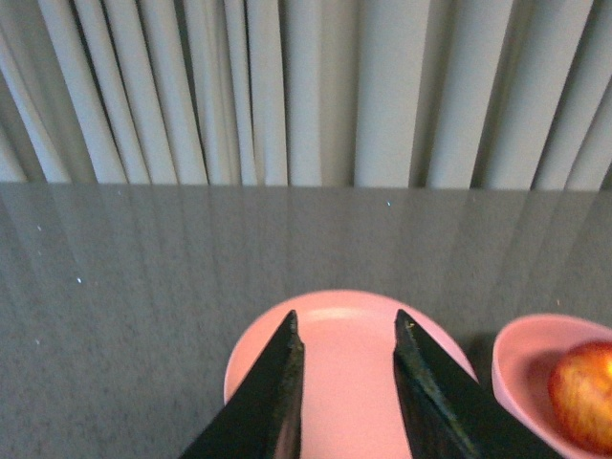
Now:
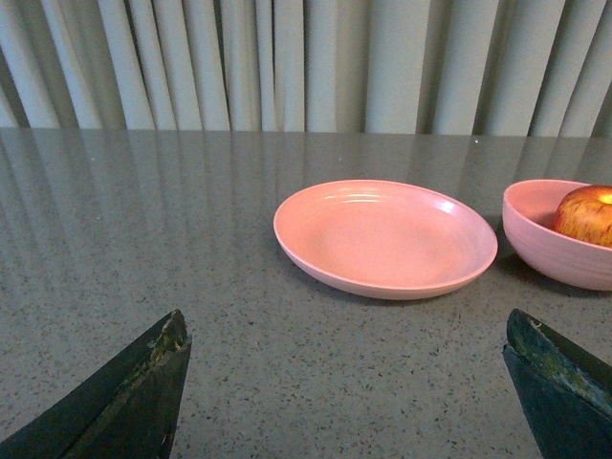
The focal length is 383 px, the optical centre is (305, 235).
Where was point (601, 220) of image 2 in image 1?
[609, 409]
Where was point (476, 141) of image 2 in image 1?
[474, 198]
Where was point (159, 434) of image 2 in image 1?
on the gripper
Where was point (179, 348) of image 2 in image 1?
on the gripper
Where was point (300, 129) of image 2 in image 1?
[283, 182]
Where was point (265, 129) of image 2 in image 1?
[245, 182]
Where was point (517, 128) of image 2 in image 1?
[520, 179]
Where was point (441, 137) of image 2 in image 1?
[435, 193]
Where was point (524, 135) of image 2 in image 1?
[527, 188]
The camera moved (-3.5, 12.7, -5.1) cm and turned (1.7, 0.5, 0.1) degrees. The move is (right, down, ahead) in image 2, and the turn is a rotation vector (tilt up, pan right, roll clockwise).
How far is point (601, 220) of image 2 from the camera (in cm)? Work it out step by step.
Same point in image 1: (609, 409)
Lens distortion: small
Without the rotation = (609, 409) rotated by (-1.7, -0.5, -0.1) degrees = (608, 421)
Shift in y = 421 − 220 = 201 px
Pixels from centre = 421 − 235 = 186 px
Depth = (focal length × move down − pixels from centre × move ahead) ÷ shift = (383 × 12.7 − 186 × (-5.1)) ÷ 201 = (4864.1 − (-948.6)) ÷ 201 = 5812.7 ÷ 201 = 28.9 cm
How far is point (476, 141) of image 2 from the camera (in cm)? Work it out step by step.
Same point in image 1: (474, 198)
Lens distortion: small
Without the rotation = (474, 198) rotated by (-1.7, -0.5, -0.1) degrees = (470, 209)
Shift in y = 209 − 141 = 68 px
Pixels from centre = 209 − 235 = -26 px
Depth = (focal length × move down − pixels from centre × move ahead) ÷ shift = (383 × 12.7 − (-26) × (-5.1)) ÷ 68 = (4864.1 − 132.6) ÷ 68 = 4731.5 ÷ 68 = 69.6 cm
